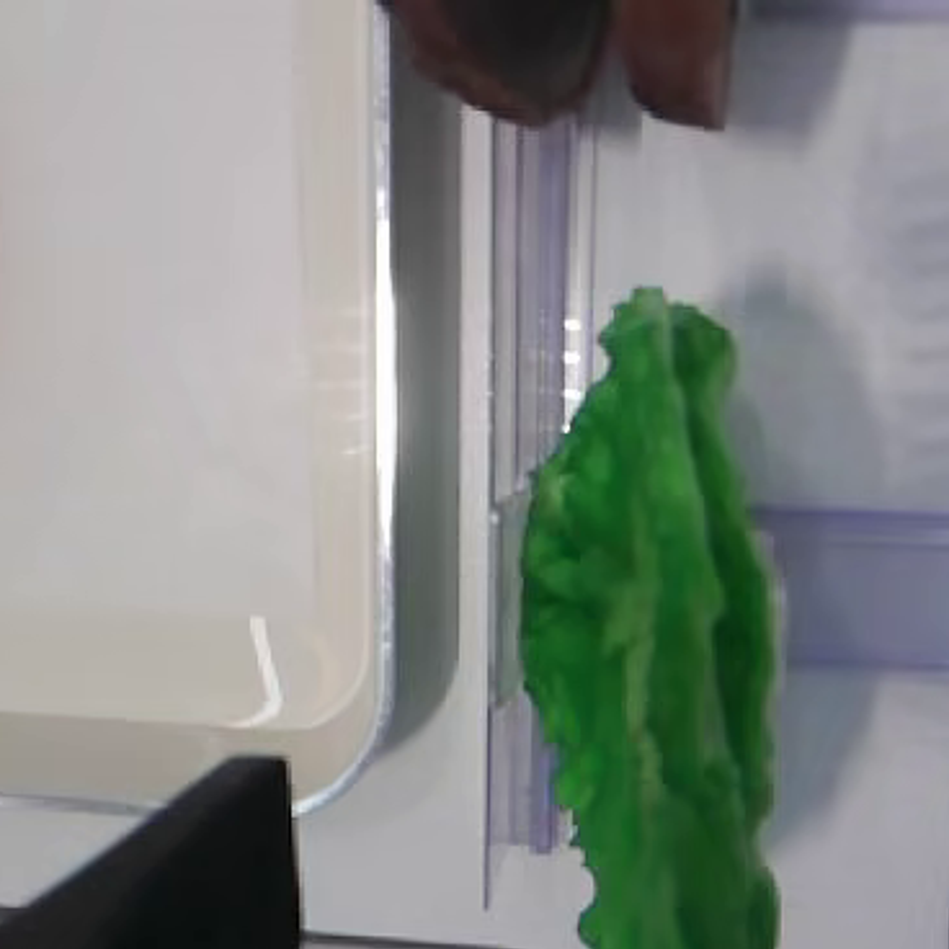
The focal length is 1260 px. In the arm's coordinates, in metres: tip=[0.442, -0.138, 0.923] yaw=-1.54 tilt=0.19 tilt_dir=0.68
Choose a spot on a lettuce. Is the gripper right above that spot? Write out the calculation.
Lettuce: pixel (648, 638)
Spot straight below the gripper: (643, 769)
Error right in the image ≈ -0.001 m
Error up in the image ≈ 0.015 m
Image right, in the arm's axes = (cos(yaw), sin(yaw)) = (cos(-1.54), sin(-1.54)) = (0.031, -1.000)
Image up, in the arm's axes = (-sin(yaw), cos(yaw)) = (1.000, 0.031)
Move = error right · image right + error up · image up = -0.001 · (0.031, -1.000) + 0.015 · (1.000, 0.031) = (0.015, 0.001) m
Target = tip + move = (0.442, -0.138) + (0.015, 0.001) = (0.457, -0.137) m
Distance to move = √(0.015² + 0.001²) = 0.015 m
Lined up (within 0.02 m)? 0.015 < 0.02, so yes
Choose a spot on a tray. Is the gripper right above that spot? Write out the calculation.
Tray: pixel (109, 581)
Spot straight below the gripper: (643, 769)
Error right in the image ≈ -0.127 m
Error up in the image ≈ -0.010 m (as if seen from straight overhead; perspective puts the point's pixel above the landing spot)
Image right, in the arm's axes = (cos(yaw), sin(yaw)) = (cos(-1.54), sin(-1.54)) = (0.031, -1.000)
Image up, in the arm's axes = (-sin(yaw), cos(yaw)) = (1.000, 0.031)
Move = error right · image right + error up · image up = -0.127 · (0.031, -1.000) + (-0.010) · (1.000, 0.031) = (-0.014, 0.127) m
Target = tip + move = (0.442, -0.138) + (-0.014, 0.127) = (0.428, -0.011) m
Distance to move = √((-0.014)² + 0.127²) = 0.128 m
Lined up (within 0.02 m)? 0.128 ≥ 0.02, so no
